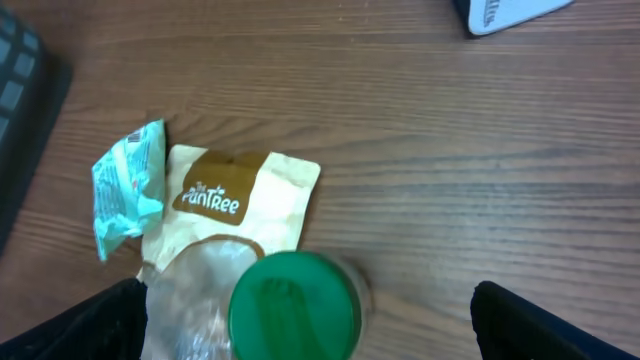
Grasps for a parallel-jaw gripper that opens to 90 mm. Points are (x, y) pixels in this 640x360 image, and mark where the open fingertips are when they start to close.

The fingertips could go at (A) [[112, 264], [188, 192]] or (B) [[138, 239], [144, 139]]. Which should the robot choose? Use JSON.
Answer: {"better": "A", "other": "too_narrow"}

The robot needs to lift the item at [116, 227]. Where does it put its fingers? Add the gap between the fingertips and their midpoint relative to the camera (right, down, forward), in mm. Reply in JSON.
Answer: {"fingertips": [[116, 265], [178, 180]], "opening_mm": 82, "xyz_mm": [-135, 35, 258]}

